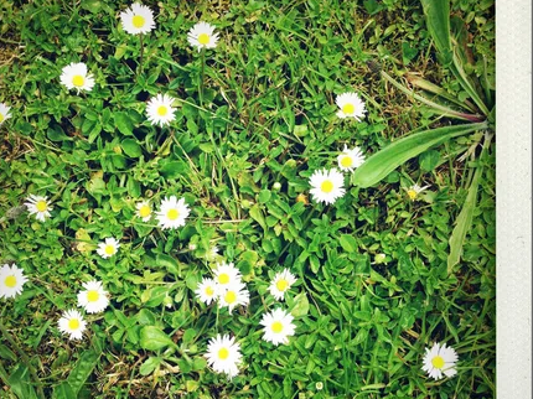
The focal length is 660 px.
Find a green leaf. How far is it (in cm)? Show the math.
Position in the image: (405, 153)
Edge pixels: (352, 179), (479, 124)
Size in pixels = √((479 - 352)² + (179 - 124)²) = 138 px
Real size ≈ 8.4 cm
Distance = focal length × real size / size in pixels = 660 × 8.4 / 138 = 40.2 cm
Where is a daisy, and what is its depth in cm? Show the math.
Position in the image: (223, 355)
Edge pixels: (217, 336), (232, 377)
Size in pixels = √((232 - 217)² + (377 - 336)²) = 44 px
Real size ≈ 2.7 cm
Distance = focal length × real size / size in pixels = 660 × 2.7 / 44 = 40.5 cm
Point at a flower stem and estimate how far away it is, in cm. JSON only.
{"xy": [5, 331], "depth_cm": 40.7}
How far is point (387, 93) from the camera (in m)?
0.406
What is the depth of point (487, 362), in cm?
40.7
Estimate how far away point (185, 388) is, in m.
0.405
